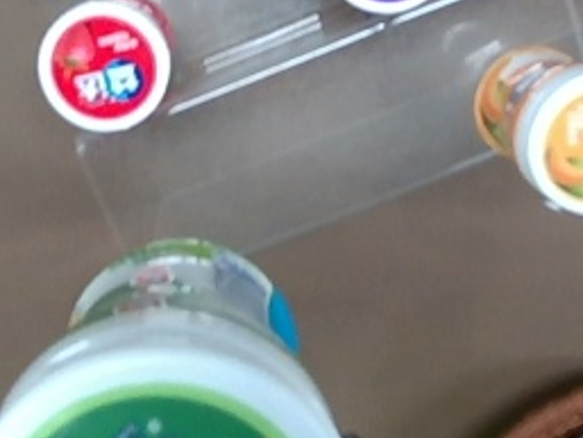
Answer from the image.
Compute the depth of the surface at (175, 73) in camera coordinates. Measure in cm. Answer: ~52.9 centimeters
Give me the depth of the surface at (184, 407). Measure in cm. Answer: ~11.6 centimeters
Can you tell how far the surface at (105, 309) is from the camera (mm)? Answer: ~145 millimeters
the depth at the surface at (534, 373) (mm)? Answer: ~612 millimeters
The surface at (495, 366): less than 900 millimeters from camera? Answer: Yes
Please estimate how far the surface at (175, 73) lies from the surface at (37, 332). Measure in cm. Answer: ~19.7 centimeters
